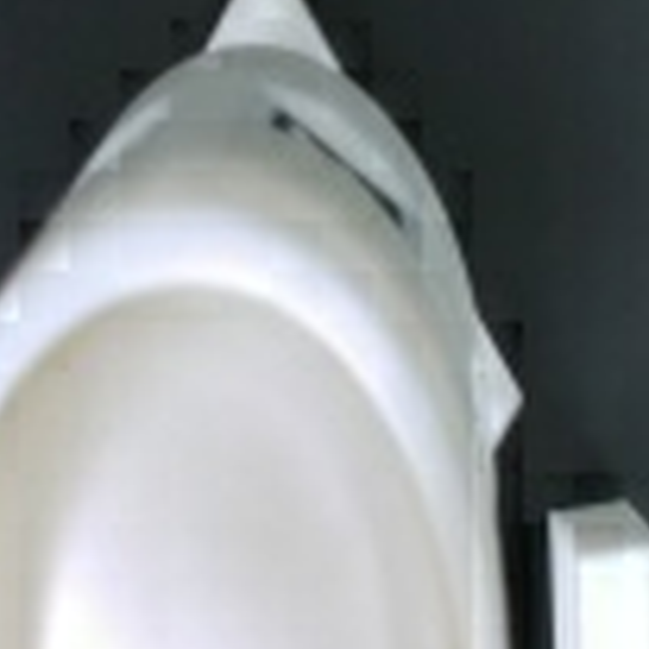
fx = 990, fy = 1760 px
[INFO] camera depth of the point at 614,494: 25.2 centimetres
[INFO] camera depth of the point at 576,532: 24.0 centimetres
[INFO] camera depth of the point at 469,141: 24.8 centimetres
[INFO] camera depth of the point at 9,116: 24.8 centimetres
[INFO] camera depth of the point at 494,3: 24.7 centimetres
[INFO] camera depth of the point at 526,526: 25.2 centimetres
